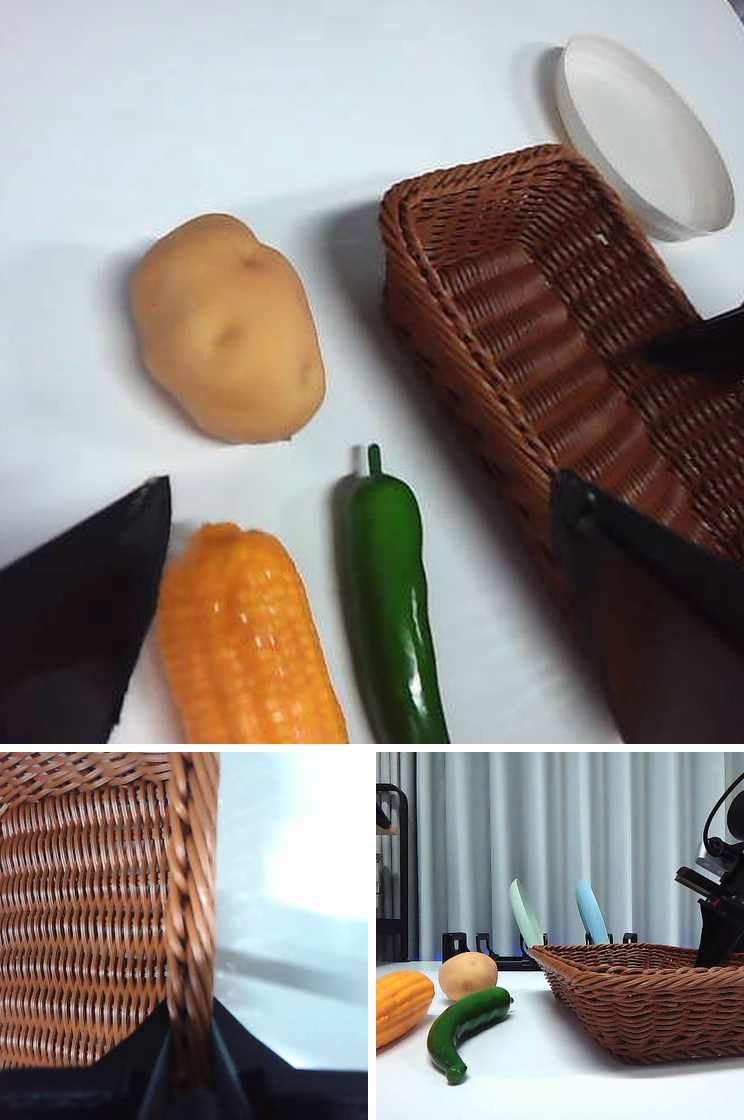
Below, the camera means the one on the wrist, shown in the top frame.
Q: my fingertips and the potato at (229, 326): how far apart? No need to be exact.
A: About 15 cm straight-line.
